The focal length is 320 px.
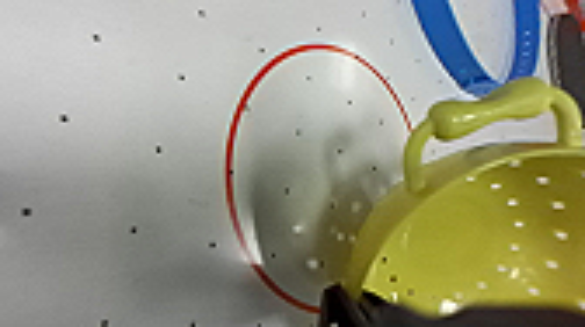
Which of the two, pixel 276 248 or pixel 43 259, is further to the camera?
pixel 276 248

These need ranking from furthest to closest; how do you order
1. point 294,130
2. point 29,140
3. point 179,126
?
point 294,130 > point 179,126 > point 29,140

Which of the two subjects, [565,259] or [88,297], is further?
[565,259]

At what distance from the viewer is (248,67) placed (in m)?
0.13

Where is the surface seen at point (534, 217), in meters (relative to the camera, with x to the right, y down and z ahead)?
(0.113, 0.025, 0.147)

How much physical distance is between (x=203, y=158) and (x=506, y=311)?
103 mm

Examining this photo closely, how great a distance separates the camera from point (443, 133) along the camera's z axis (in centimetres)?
11.5

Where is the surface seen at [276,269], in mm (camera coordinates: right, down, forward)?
(-7, 47, 139)

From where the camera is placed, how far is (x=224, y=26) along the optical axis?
0.13m

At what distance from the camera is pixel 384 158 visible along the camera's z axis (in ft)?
0.57

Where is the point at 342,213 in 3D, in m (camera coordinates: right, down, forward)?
(0.026, 0.026, 0.160)

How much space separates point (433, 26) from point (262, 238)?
0.602ft

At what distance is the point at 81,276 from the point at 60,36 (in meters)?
0.07

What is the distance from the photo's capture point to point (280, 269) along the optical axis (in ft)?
0.46

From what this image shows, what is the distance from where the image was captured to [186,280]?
115mm

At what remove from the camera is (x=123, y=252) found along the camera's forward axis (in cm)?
10.4

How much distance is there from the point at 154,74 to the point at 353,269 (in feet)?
0.38

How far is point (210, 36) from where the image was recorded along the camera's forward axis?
4.94 inches

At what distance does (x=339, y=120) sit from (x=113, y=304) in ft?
0.40

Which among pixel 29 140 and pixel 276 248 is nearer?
pixel 29 140

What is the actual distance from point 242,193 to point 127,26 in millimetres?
73

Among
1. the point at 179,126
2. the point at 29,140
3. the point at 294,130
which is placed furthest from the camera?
the point at 294,130

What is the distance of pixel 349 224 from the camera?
6.37 inches
